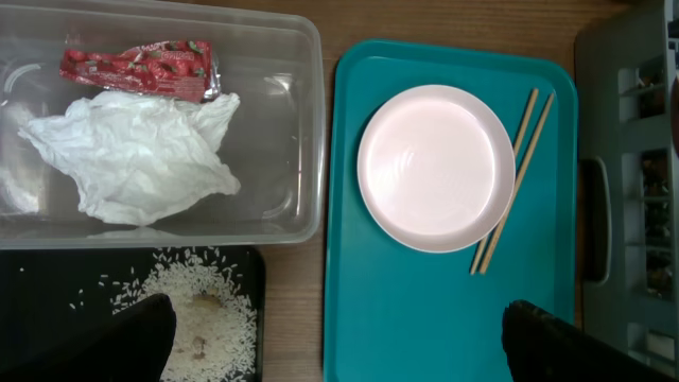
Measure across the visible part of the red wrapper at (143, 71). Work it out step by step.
Actual span ≈ 13.3 cm
Endpoints: (59, 71), (214, 71)
Apparent span = 214 - 59 = 155 px
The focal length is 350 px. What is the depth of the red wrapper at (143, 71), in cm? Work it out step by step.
Depth = focal length * actual span / apparent span = 350 * 13.3 / 155 = 30.0 cm
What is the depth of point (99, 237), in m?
0.292
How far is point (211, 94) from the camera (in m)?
0.333
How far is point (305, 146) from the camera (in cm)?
37.7
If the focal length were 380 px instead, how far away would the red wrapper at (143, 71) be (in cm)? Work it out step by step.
Depth = focal length * actual span / apparent span = 380 * 13.3 / 155 = 32.6 cm
